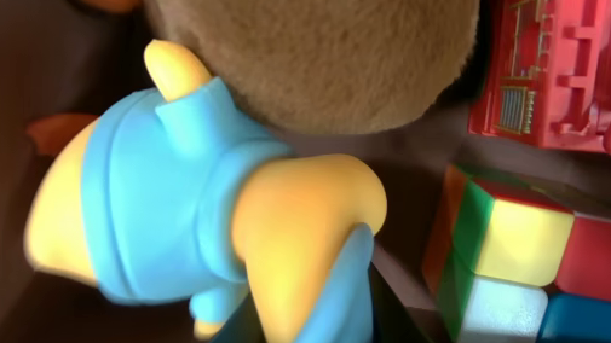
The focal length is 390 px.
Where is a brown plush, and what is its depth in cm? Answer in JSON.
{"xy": [321, 10], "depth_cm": 8.1}
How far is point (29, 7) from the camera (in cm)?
10.3
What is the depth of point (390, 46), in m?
0.086
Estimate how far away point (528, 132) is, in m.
0.098
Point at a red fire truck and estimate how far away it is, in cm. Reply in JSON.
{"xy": [598, 88], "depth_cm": 9.0}
